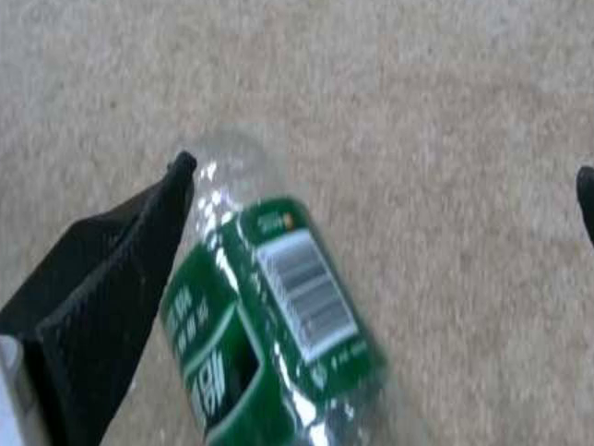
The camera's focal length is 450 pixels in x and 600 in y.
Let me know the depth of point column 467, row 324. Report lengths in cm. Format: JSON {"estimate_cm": 19.5}
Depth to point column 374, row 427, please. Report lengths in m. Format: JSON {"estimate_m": 0.131}
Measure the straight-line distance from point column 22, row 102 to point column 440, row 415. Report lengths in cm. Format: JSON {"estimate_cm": 23.9}
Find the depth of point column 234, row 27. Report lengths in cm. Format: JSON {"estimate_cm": 27.6}
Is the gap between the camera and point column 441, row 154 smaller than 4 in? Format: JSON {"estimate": false}
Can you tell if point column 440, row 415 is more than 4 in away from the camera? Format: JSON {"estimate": true}
